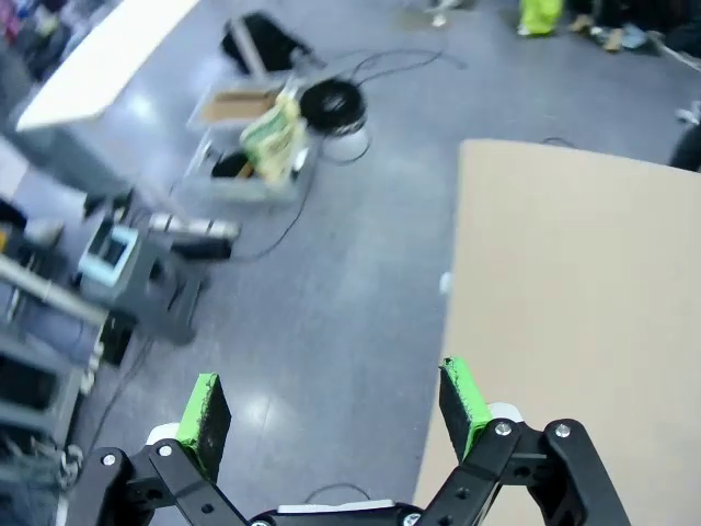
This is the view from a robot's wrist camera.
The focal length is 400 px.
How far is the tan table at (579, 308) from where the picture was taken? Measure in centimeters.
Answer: 41.3cm.
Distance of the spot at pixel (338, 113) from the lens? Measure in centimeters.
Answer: 188.3cm.
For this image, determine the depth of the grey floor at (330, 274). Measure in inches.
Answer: 61.4in.
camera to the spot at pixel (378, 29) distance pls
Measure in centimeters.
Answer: 221.2cm.
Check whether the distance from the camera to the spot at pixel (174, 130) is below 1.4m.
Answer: No.
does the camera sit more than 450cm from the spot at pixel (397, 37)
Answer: No.
